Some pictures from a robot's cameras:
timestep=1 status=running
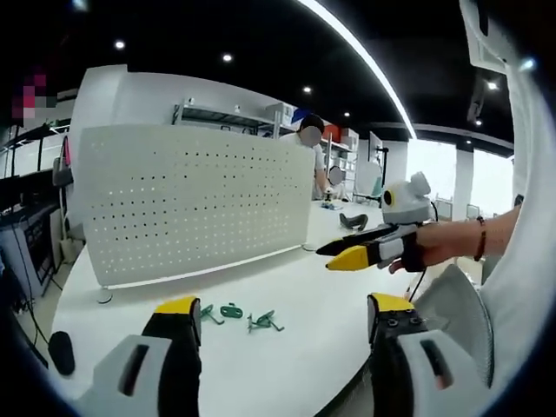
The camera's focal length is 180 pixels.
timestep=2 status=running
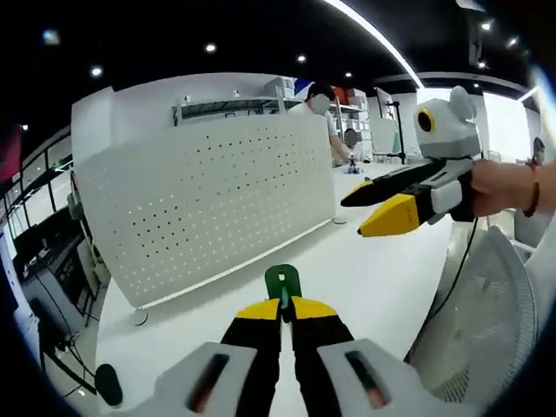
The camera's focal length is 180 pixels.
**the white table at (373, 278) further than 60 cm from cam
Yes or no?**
No.

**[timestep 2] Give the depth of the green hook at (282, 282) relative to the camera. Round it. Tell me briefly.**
The depth is 13 cm.

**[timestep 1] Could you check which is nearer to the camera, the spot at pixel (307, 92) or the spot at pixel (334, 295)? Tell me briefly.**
the spot at pixel (334, 295)

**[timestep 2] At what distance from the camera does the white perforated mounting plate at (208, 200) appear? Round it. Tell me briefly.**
39 cm, roughly.

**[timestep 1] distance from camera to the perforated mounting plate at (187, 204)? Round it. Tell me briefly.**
Around 39 cm.

